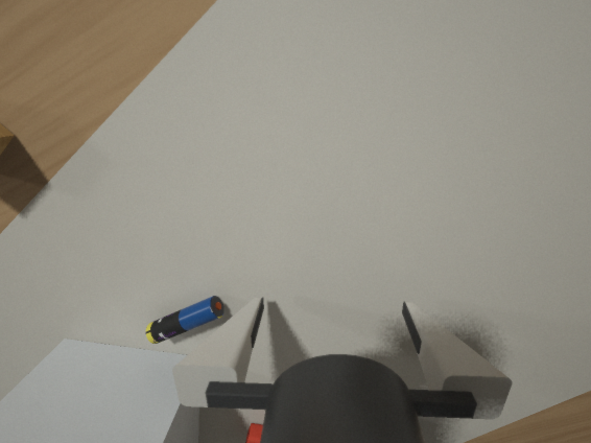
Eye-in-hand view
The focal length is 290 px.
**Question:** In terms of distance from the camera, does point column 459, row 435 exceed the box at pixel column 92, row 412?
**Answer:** Yes

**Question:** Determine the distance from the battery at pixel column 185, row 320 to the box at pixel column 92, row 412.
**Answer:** 6.7 cm

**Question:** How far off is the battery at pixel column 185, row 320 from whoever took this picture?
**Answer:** 18.5 cm

